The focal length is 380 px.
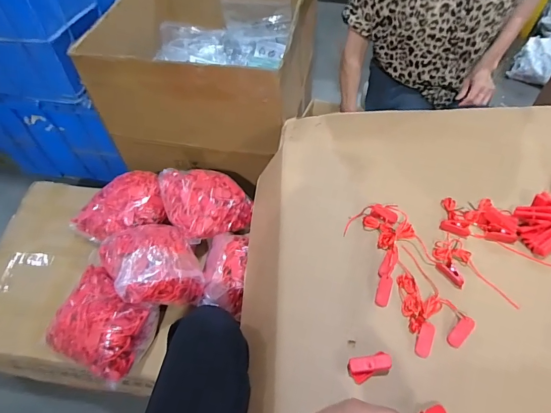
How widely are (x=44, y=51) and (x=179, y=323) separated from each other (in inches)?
29.58

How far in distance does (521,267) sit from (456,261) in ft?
0.340

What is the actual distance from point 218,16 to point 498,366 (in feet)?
4.478

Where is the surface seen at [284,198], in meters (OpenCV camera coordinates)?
(0.018, -0.015, 0.746)

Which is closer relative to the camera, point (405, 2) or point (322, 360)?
point (322, 360)

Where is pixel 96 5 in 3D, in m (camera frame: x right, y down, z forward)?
(-0.470, -0.527, 0.989)

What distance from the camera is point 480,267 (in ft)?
2.103

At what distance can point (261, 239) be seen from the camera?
76.9 cm

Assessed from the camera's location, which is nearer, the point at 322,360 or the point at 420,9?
the point at 322,360

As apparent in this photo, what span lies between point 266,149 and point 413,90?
16.00 inches

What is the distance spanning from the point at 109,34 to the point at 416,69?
0.831m

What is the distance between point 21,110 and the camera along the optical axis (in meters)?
1.140

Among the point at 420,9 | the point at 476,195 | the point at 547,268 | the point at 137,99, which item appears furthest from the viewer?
the point at 137,99

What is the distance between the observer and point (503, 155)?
76.8 centimetres

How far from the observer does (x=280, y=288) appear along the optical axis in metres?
0.652

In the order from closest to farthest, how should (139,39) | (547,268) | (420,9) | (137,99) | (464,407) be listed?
(464,407), (547,268), (420,9), (137,99), (139,39)

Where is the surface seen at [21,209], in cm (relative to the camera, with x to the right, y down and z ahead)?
(-70.3, 0.9, 104.5)

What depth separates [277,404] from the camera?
553 mm

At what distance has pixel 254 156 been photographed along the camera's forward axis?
40.17 inches

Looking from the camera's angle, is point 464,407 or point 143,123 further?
point 143,123

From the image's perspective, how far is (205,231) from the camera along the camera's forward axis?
33.53 inches

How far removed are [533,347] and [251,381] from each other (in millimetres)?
445

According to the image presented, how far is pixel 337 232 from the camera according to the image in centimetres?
70.0
